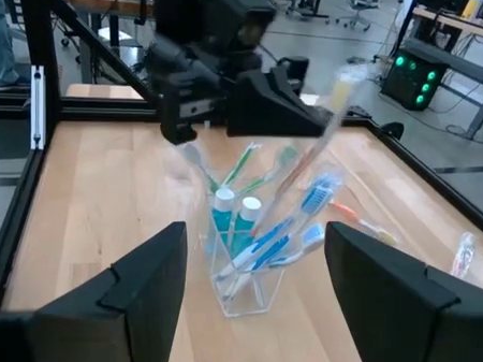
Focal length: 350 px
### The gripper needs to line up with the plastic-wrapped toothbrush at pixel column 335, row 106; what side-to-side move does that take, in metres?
0.075 m right

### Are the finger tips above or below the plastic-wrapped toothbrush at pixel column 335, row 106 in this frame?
Below

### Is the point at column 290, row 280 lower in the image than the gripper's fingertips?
Yes

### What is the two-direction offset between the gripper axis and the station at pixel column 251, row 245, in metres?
0.016 m right, 0.158 m down

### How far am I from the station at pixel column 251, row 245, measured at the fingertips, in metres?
0.297 m

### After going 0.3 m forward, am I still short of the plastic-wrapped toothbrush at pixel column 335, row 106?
No

